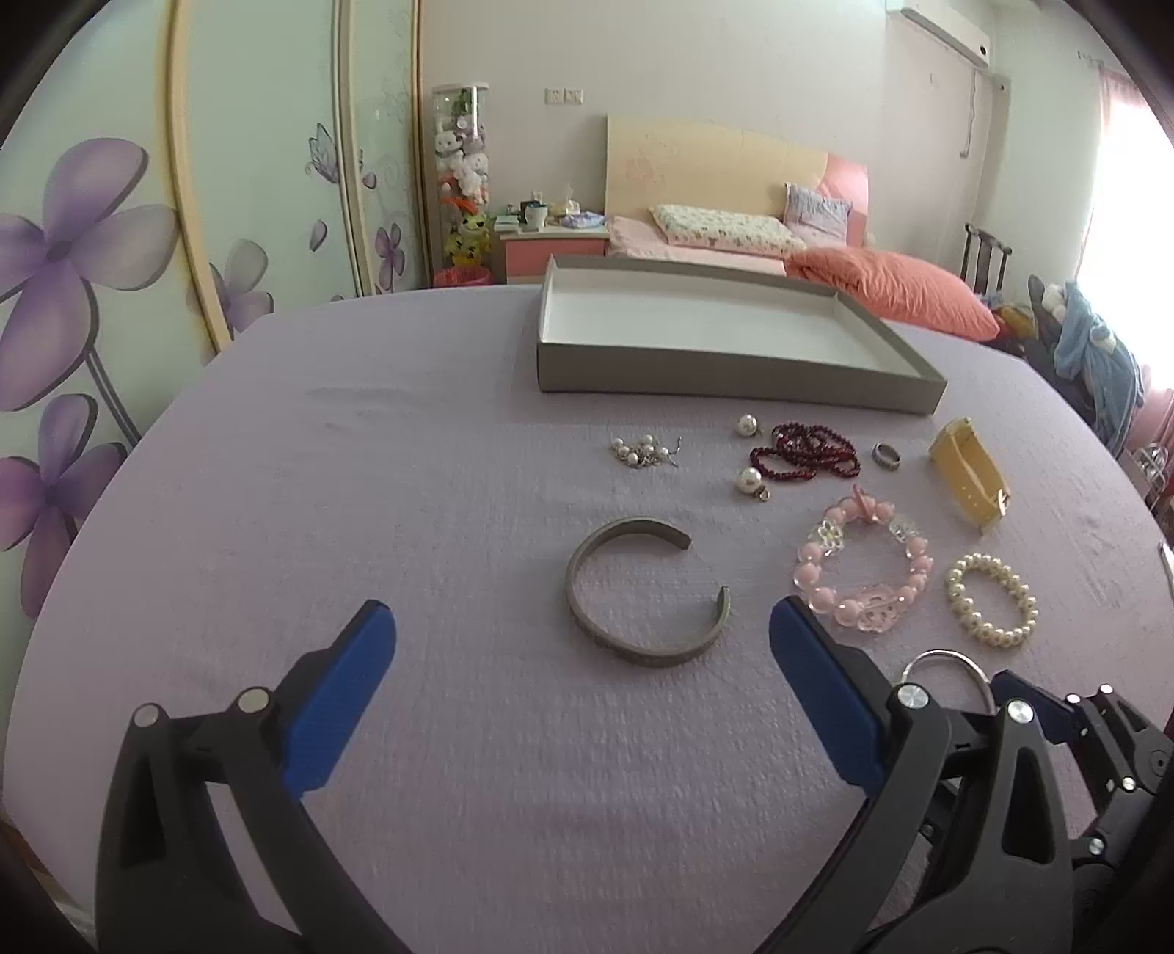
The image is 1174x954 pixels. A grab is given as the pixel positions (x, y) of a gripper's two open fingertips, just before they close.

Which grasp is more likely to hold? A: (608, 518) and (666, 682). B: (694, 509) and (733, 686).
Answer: A

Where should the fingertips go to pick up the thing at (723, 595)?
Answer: [[543, 567], [750, 616]]

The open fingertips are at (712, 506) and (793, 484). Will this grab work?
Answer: No

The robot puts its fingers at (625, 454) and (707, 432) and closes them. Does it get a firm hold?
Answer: No

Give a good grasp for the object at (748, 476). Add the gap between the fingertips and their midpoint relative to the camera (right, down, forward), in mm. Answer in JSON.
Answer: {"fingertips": [[707, 500], [783, 473]], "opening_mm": 54, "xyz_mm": [85, 4, 223]}

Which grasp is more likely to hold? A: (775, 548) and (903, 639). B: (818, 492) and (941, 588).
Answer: B

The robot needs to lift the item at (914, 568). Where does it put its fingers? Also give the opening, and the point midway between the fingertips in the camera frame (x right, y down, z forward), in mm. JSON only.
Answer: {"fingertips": [[800, 511], [933, 609]], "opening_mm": 89, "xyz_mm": [139, 40, 186]}

